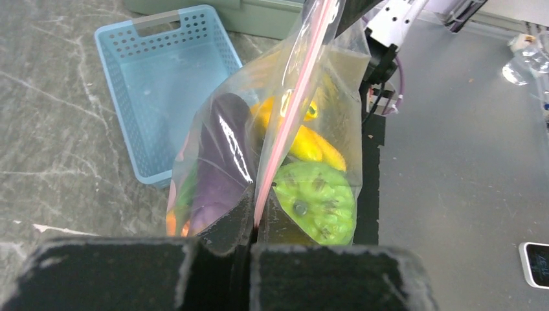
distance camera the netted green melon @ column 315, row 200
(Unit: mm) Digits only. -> 175
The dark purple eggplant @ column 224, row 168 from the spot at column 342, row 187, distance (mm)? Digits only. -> 76
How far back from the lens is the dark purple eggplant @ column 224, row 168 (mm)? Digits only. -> 156
